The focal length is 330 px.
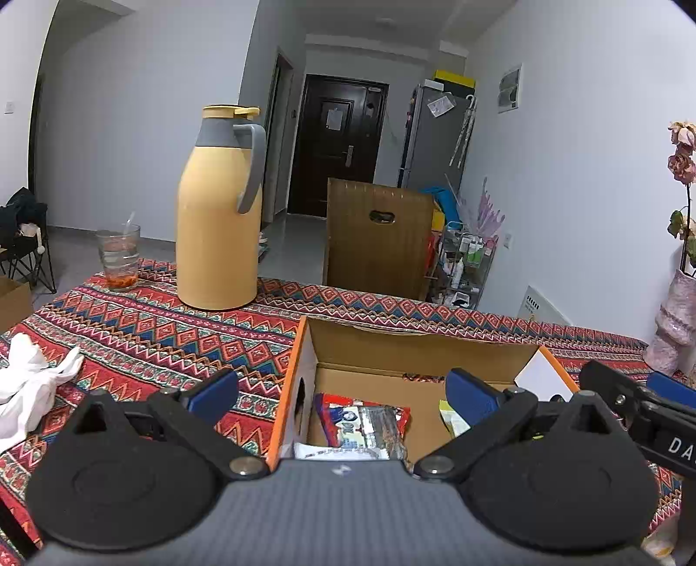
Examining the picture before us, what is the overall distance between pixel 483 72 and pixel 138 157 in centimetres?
322.6

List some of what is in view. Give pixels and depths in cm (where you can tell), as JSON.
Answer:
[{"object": "spoon", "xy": [130, 220]}, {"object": "open cardboard box", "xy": [418, 348], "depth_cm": 39.1}, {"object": "yellow-green packet", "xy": [448, 418]}, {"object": "tall yellow thermos jug", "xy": [220, 209], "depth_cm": 42.6}]

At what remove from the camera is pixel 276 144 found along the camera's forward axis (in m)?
3.628

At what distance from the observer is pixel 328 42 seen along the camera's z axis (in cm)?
346.6

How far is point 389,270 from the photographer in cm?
115.4

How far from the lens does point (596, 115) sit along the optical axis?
35.53 inches

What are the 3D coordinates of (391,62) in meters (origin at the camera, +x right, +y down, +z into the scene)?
(0.689, -3.227, 3.743)

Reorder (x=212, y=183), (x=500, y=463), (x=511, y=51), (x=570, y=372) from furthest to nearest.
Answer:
(x=511, y=51) → (x=570, y=372) → (x=212, y=183) → (x=500, y=463)

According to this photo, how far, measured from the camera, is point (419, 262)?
1.162 meters

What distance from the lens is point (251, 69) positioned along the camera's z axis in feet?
7.295

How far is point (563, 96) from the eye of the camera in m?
1.128

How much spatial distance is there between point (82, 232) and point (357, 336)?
3.754 metres

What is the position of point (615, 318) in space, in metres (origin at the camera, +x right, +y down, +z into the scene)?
(0.931, 0.095, 0.817)

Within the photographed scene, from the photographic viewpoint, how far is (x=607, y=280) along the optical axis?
88.7cm

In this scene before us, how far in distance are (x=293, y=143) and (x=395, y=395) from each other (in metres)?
4.611

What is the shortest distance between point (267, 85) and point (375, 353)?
10.625 feet

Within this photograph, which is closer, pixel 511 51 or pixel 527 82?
pixel 527 82

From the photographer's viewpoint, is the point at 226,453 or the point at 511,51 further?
the point at 511,51
